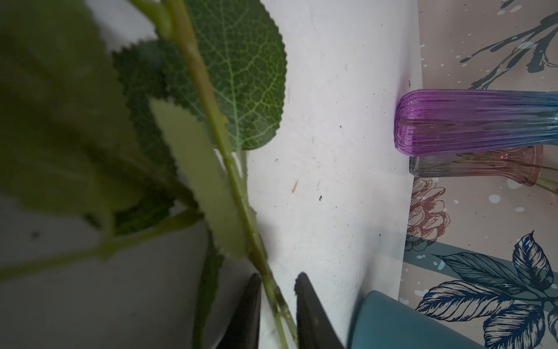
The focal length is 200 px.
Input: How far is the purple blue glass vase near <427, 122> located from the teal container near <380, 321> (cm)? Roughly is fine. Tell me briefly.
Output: About 27 centimeters apart.
